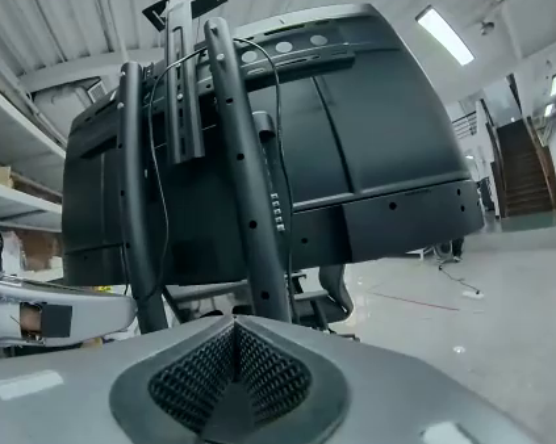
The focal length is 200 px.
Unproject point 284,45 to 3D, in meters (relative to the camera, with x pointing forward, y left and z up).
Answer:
(0.295, -0.027, 0.325)

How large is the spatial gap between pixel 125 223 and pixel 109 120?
394 millimetres

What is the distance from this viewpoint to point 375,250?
327 millimetres

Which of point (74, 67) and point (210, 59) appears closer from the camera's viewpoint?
point (210, 59)

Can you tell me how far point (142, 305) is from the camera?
258 mm

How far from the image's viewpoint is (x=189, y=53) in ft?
0.995

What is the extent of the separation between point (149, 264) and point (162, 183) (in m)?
0.177

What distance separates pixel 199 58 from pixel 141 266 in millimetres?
415

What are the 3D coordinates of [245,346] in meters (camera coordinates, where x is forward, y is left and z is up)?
(0.097, 0.015, -0.067)

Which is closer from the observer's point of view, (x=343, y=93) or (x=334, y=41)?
(x=334, y=41)

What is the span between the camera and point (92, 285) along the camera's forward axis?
0.373 m

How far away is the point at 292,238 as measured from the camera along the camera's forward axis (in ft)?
1.145

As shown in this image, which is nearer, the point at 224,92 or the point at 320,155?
the point at 224,92

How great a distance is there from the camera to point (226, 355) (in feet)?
0.313

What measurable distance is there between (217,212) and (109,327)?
263mm

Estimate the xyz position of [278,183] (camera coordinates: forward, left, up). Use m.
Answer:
(0.354, -0.001, 0.069)

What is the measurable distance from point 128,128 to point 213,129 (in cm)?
16.7

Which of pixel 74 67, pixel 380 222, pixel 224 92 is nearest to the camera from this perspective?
pixel 224 92

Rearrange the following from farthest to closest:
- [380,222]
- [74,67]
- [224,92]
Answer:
1. [74,67]
2. [380,222]
3. [224,92]

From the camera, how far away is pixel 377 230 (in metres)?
0.330

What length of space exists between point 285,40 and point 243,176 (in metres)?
0.296

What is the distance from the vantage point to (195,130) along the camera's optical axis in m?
0.302

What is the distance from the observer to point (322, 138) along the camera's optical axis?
36.1 cm
